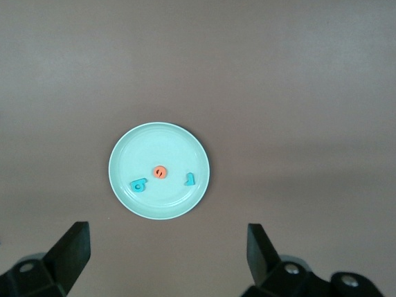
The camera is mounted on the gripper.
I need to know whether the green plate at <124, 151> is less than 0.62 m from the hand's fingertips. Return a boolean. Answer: True
